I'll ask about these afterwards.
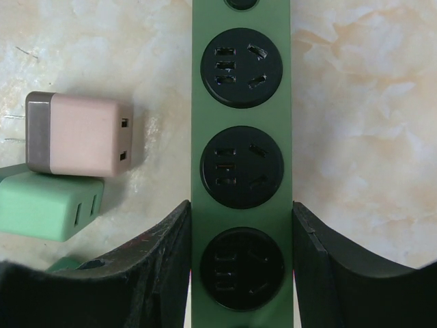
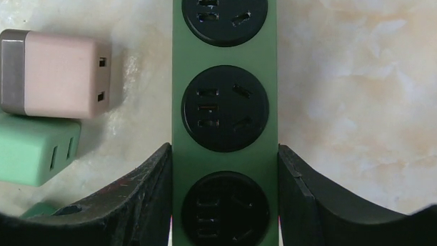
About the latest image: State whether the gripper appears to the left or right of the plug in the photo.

Right

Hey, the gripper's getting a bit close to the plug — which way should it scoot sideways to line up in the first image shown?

Left

